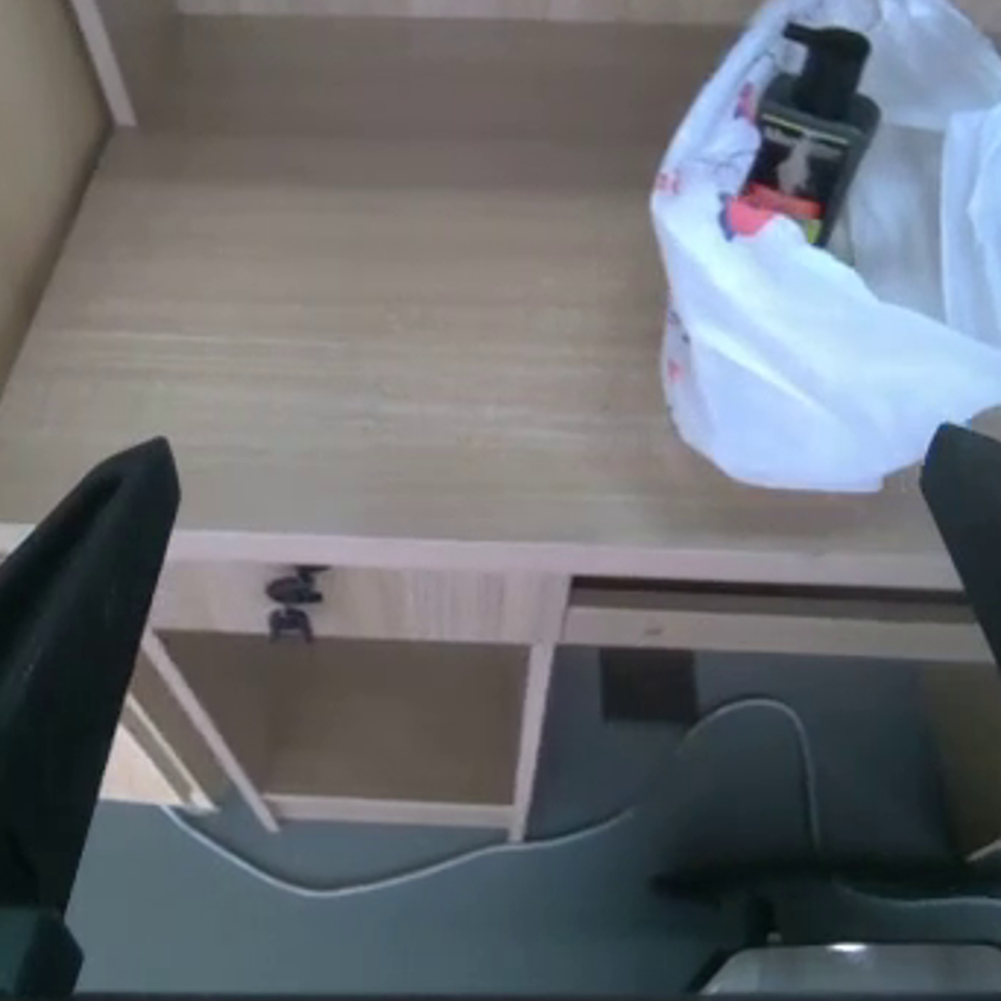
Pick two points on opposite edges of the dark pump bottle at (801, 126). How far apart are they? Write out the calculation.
Actual size ≈ 6.0 cm
Endpoints: (759, 111), (864, 148)
Apparent size = √((864 − 759)² + (148 − 111)²) = 111 px
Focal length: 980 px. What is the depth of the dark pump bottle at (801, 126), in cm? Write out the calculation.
Depth = focal length × actual size ÷ apparent size = 980 × 6.0 ÷ 111 = 53.0 cm
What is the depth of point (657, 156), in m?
0.665
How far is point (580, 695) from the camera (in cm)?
120.5
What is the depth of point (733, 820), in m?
1.117
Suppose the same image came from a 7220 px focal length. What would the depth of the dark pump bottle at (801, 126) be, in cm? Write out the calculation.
Depth = focal length × actual size ÷ apparent size = 7220 × 6.0 ÷ 111 = 390.3 cm
